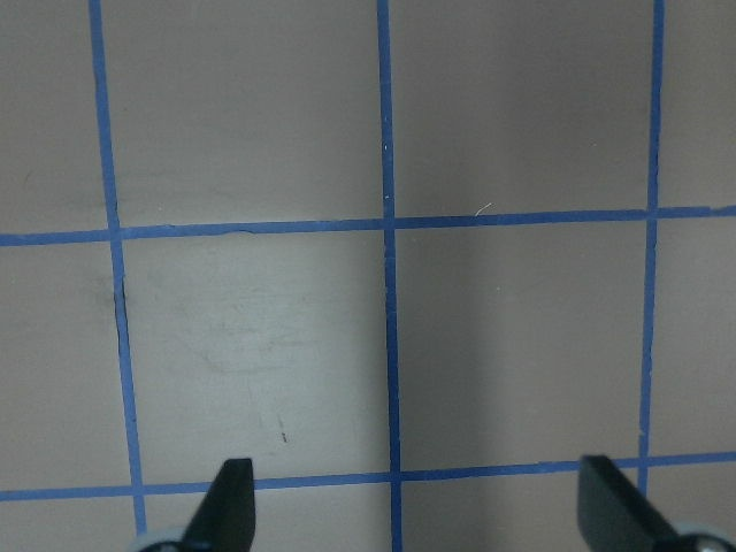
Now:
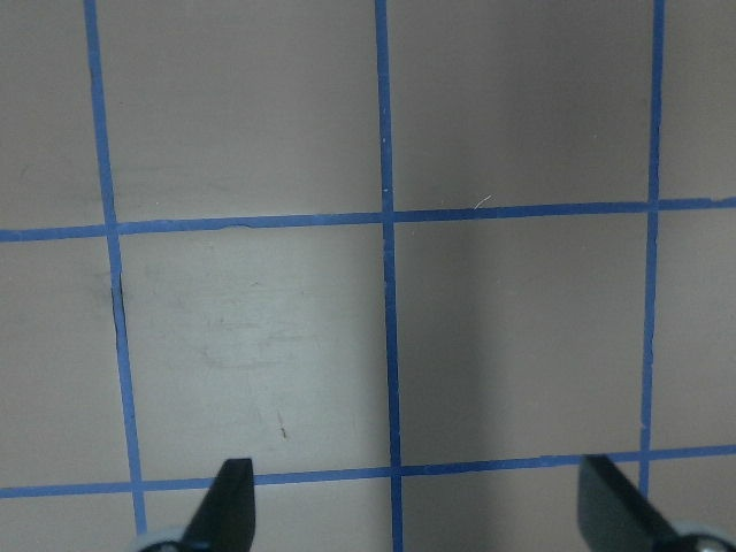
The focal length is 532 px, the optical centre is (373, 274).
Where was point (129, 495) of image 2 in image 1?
[130, 498]
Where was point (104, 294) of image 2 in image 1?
[106, 299]
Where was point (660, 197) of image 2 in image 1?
[659, 205]
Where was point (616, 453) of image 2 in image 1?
[616, 459]
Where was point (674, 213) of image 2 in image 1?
[673, 221]
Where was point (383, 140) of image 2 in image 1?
[385, 148]
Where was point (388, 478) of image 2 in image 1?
[387, 484]
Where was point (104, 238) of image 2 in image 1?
[107, 243]
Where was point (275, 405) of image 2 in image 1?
[276, 410]
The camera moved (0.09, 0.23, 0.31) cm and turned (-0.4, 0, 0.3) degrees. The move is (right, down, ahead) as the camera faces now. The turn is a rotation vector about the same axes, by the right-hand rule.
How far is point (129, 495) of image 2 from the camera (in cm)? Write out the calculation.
In image 1: (130, 498)
Lens distortion: small
Without the rotation = (130, 498) rotated by (0.4, 0, -0.3) degrees = (132, 495)
Shift in x = 132 - 129 = 3 px, too small to triangulate
Depth ~ 49.6 cm
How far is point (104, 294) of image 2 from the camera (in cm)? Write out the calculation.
In image 1: (106, 299)
Lens distortion: small
Without the rotation = (106, 299) rotated by (0.4, 0, -0.3) degrees = (106, 297)
Shift in y = 297 - 294 = 3 px, too small to triangulate
Depth ~ 47.1 cm
